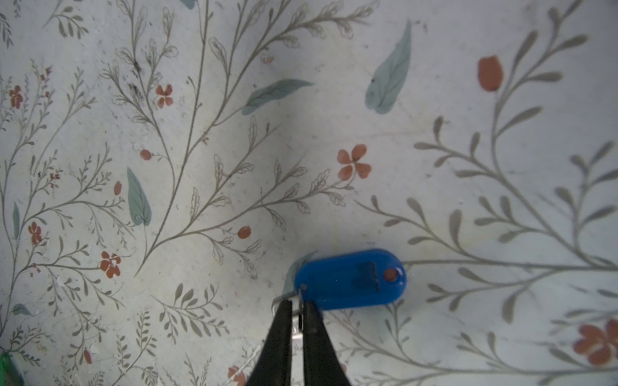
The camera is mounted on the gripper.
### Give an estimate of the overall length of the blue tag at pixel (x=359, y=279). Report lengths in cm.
5.0 centimetres

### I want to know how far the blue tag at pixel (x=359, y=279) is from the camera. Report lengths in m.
0.095 metres

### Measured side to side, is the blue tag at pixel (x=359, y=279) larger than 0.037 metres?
no

